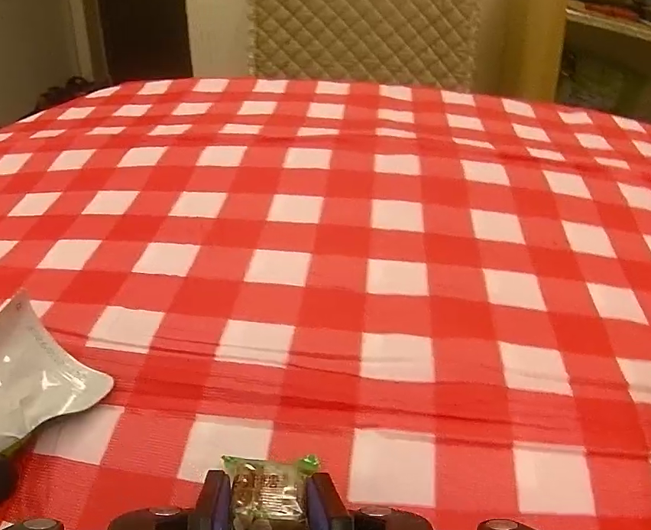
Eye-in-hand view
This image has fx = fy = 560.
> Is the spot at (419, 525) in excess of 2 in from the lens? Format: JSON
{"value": true}
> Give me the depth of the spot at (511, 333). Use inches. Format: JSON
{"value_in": 9.0}
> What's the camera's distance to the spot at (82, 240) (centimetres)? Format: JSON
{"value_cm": 28.2}
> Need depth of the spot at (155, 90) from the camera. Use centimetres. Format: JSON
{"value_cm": 49.3}
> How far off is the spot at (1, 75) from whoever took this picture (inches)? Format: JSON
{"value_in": 85.6}
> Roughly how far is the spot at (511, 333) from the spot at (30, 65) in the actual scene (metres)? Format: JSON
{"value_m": 2.783}
